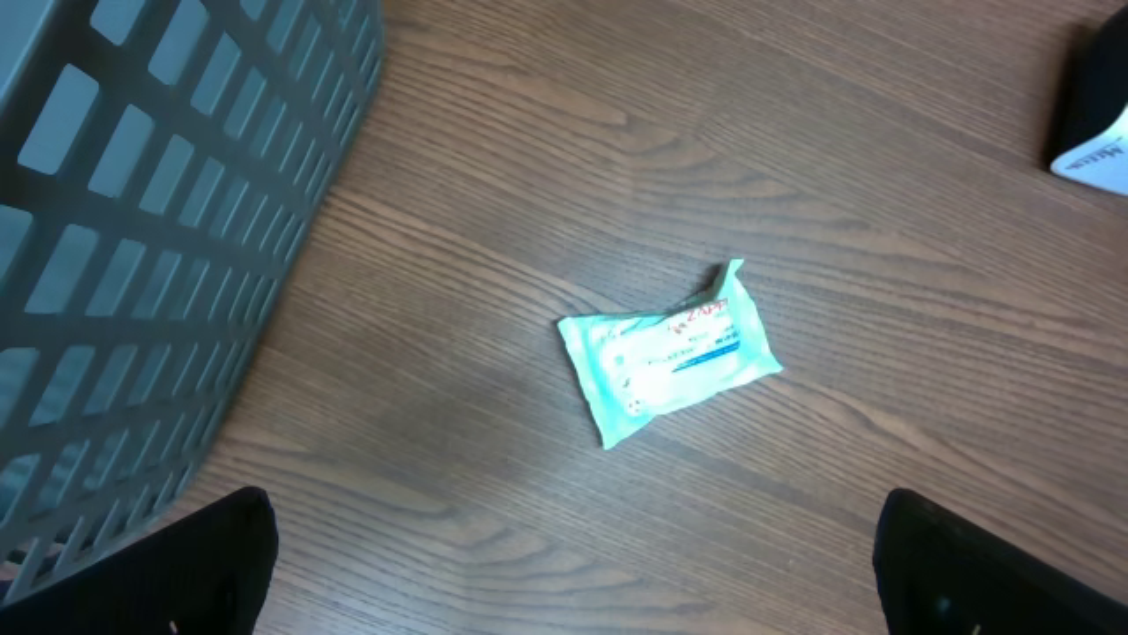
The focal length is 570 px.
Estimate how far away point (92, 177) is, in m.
0.15
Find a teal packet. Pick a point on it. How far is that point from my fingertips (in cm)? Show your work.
Where the fingertips would meet: pixel (561, 521), depth: about 9.5 cm
Teal packet: pixel (656, 360), depth: about 35.0 cm
Ahead = object depth - fingertip depth = 35.0 - 9.5 = 25.5 cm
Right of the fingertips: about 5.5 cm
Down from the fingertips: about -0.8 cm
Distance = sqrt(ahead^2 + right^2 + down^2) = sqrt(25.5^2 + 5.5^2 + (-0.8)^2) = 26.1 cm
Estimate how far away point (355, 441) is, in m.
0.36
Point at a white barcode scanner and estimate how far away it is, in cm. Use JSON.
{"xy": [1090, 157], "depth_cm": 38.6}
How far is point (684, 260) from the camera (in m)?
0.39
